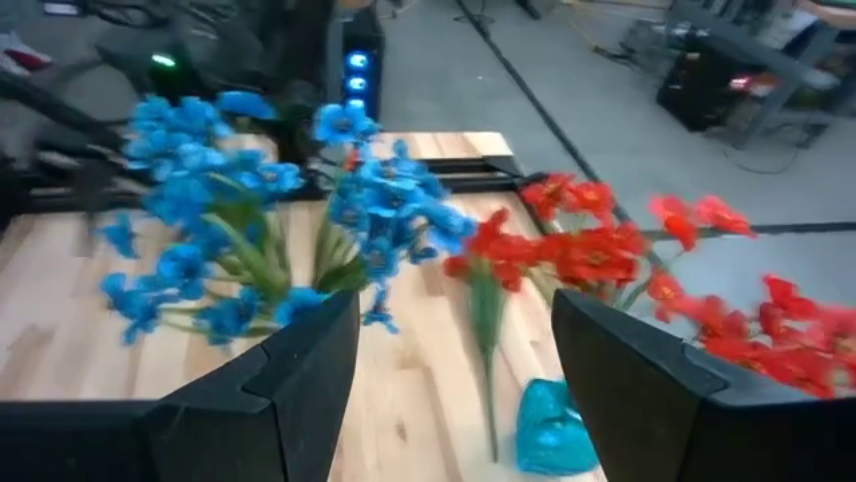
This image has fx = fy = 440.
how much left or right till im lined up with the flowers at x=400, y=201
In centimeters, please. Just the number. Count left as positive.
2.6

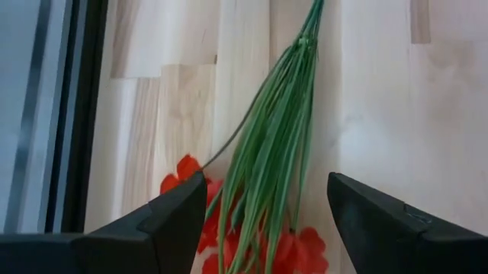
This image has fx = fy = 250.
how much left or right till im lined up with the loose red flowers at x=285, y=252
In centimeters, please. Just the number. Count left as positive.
-1.1

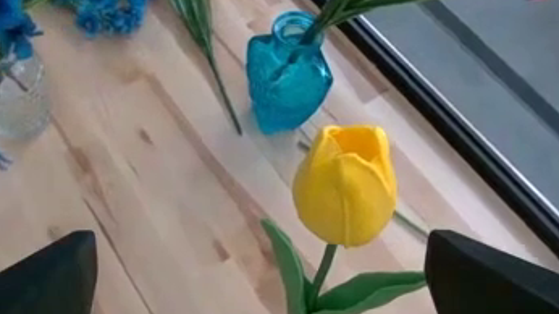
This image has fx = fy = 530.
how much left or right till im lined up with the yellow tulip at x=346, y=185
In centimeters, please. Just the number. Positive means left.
-2.6

